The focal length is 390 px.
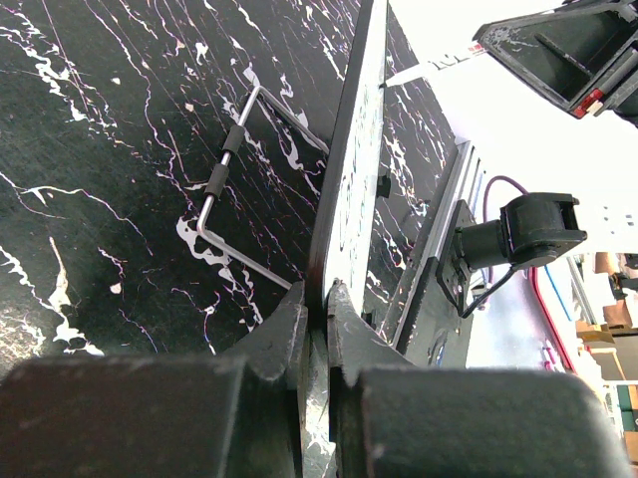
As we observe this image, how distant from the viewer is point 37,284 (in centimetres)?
17.7

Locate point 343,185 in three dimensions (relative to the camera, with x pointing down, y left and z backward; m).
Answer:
(-0.020, -0.008, -0.134)

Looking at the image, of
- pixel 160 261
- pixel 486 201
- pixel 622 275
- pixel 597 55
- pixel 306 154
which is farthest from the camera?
pixel 622 275

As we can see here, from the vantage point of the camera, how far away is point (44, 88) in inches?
7.88

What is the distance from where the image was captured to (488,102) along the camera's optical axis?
0.712 m

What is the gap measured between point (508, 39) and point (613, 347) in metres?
4.024

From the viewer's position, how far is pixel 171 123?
0.254 metres

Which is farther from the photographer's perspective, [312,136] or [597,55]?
[312,136]

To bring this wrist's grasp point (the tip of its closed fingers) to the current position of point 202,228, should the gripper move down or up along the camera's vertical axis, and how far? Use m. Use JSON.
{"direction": "up", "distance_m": 0.028}

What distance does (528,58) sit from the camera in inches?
10.66

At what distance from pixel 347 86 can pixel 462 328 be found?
437mm

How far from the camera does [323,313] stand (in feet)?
0.385

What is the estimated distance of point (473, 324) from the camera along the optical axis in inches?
21.64

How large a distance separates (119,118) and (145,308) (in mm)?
113

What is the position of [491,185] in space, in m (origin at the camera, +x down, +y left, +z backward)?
(-0.112, -0.338, -0.762)

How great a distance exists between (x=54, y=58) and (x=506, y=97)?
70.3 cm

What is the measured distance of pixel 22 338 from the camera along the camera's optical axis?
168mm

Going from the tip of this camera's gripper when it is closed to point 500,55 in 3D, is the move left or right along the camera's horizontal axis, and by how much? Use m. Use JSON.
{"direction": "right", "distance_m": 0.129}

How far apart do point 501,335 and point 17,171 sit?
651mm

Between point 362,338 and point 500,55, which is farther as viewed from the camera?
point 500,55

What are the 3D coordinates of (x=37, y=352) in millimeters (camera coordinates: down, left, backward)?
(49, 126, -171)

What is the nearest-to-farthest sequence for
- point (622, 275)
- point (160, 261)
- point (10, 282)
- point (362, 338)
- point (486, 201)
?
point (362, 338) → point (10, 282) → point (160, 261) → point (486, 201) → point (622, 275)

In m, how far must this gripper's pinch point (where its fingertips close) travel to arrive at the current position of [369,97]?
0.106

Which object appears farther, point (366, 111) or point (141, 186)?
point (141, 186)

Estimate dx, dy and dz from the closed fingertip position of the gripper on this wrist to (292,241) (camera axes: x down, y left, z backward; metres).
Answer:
(-0.020, 0.020, -0.164)

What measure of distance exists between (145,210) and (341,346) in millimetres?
180

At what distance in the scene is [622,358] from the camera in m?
3.264
